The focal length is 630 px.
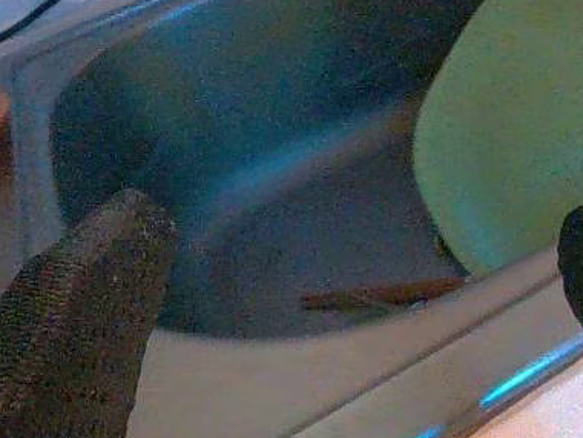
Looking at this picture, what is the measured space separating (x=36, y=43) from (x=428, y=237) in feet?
1.039

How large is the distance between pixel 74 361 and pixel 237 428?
99mm

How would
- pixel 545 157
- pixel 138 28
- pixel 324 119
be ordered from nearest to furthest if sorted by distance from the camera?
pixel 545 157, pixel 138 28, pixel 324 119

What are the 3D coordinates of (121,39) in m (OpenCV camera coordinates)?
(-0.117, -0.124, 0.425)

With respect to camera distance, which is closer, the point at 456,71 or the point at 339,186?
the point at 456,71

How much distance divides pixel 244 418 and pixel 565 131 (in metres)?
0.264

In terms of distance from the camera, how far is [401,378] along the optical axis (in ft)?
0.517

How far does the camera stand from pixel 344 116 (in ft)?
1.732

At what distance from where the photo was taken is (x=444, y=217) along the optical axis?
0.422m

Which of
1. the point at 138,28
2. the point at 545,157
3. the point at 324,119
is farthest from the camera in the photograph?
the point at 324,119

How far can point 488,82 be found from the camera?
0.393 metres

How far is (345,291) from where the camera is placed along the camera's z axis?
435 mm

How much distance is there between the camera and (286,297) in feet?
1.460

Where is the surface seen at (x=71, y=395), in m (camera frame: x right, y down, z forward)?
(-0.024, 0.019, 0.070)

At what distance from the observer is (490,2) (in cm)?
39.0

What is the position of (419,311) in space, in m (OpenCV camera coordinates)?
(0.036, 0.026, 0.173)

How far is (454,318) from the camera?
0.166 meters

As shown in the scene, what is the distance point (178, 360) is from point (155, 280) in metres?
0.095

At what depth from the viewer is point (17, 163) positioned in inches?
12.60

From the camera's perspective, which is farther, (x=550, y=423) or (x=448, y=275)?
(x=448, y=275)

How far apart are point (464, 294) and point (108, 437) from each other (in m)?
0.117

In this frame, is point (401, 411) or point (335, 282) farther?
point (335, 282)

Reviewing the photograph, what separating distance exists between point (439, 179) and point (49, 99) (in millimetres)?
260
